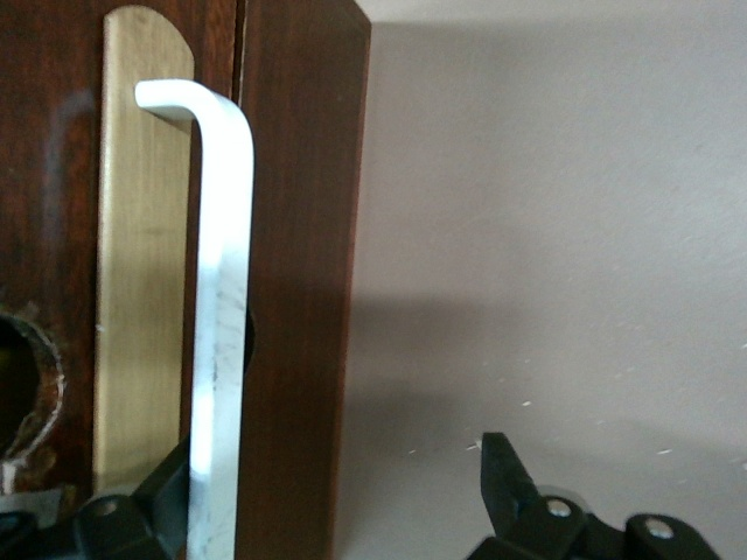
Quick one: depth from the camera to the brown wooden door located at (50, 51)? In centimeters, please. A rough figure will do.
Maybe 11 cm.
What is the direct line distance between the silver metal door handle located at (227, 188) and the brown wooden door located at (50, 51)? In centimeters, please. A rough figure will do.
~5 cm
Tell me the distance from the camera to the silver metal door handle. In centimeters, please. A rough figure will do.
The silver metal door handle sits about 11 cm away.
